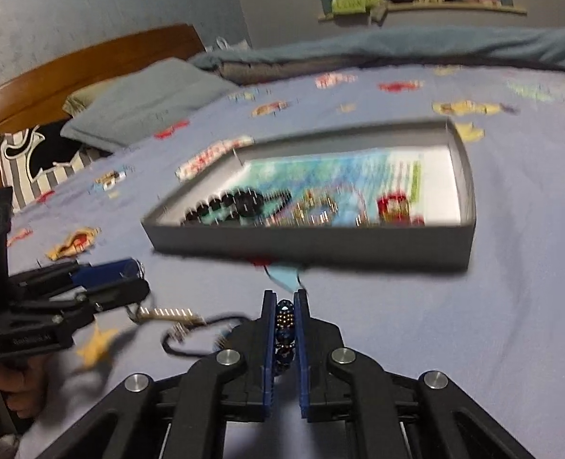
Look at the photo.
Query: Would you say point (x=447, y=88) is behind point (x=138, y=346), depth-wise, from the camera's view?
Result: yes
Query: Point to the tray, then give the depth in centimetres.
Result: (x=309, y=246), 19.2 cm
